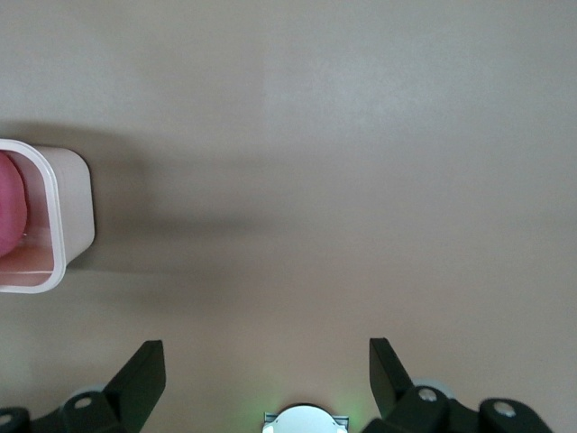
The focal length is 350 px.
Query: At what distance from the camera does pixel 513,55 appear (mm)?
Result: 559 mm.
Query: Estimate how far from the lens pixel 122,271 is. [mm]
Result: 689 mm.
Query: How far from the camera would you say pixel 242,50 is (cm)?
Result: 57.2 cm.
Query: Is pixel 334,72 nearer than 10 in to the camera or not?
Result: No.
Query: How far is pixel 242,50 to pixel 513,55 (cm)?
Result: 44.0 cm.
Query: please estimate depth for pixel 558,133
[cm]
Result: 58.9 cm.
